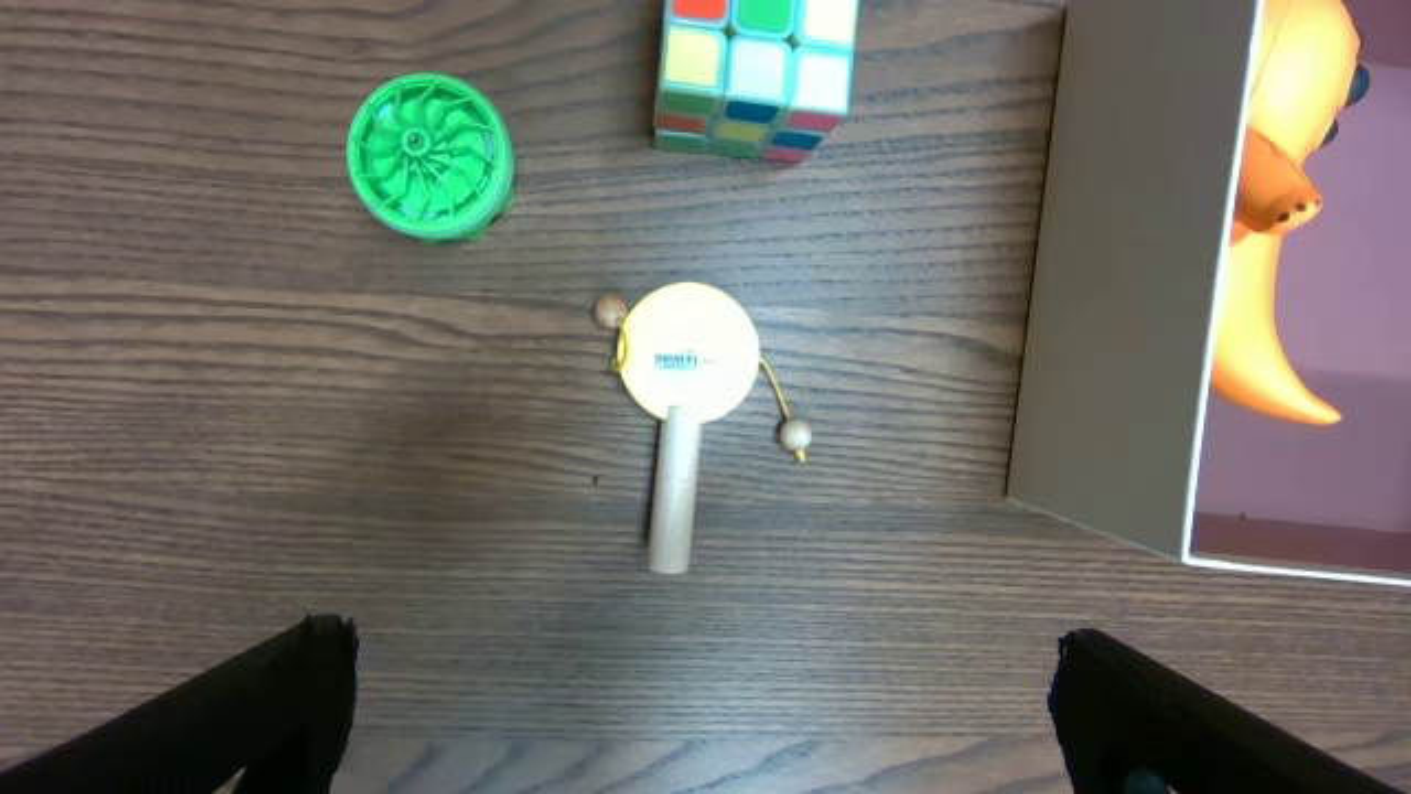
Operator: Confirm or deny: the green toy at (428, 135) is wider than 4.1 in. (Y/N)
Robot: N.
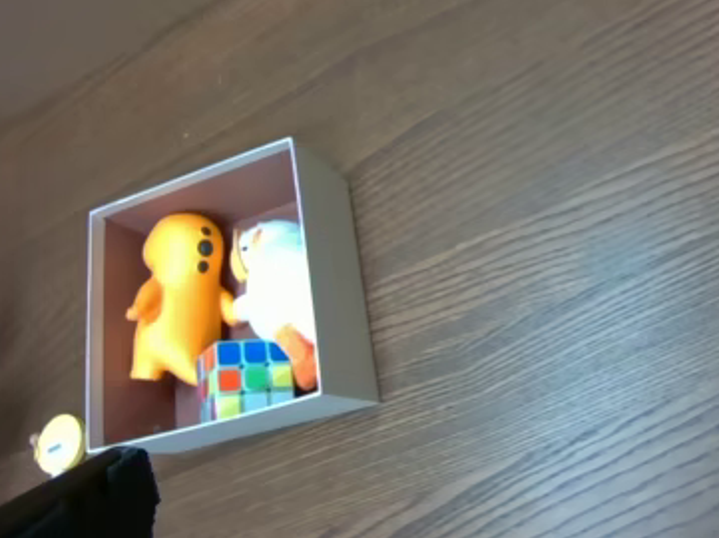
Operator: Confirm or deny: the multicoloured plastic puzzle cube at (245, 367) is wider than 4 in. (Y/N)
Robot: N.
